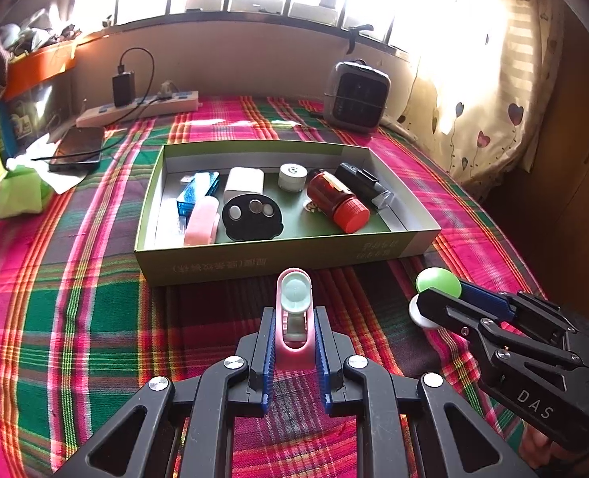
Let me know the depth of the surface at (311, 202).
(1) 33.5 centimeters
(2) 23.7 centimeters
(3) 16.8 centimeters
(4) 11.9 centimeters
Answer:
2
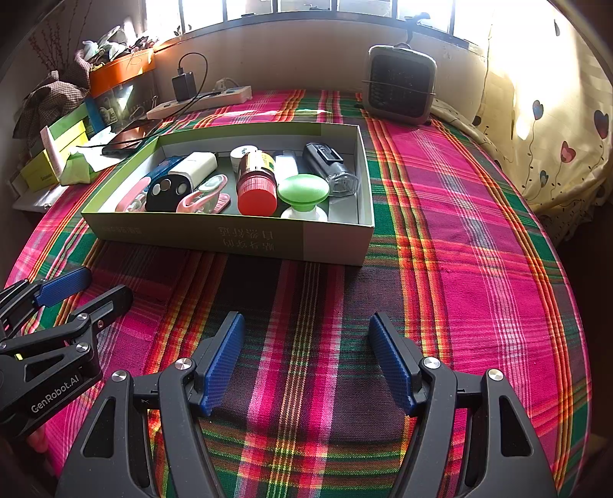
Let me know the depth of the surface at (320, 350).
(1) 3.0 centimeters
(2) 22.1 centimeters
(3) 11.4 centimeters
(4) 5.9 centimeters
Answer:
3
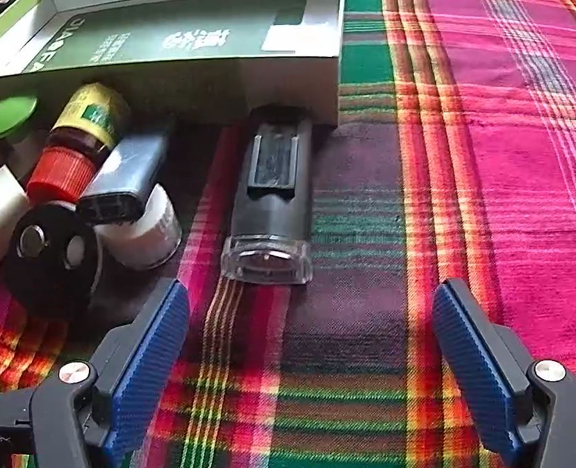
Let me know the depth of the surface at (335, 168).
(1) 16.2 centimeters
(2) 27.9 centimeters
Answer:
1
